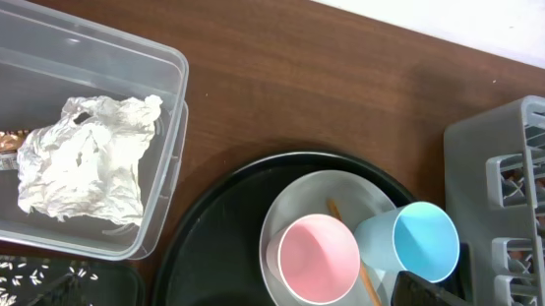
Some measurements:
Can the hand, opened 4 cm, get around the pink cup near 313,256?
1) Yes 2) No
2)
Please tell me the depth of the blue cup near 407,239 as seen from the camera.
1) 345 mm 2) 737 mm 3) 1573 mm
1)
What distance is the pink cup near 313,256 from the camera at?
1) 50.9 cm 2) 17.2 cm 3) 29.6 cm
3)
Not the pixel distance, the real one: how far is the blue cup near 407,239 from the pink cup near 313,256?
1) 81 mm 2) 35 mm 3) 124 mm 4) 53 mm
3)
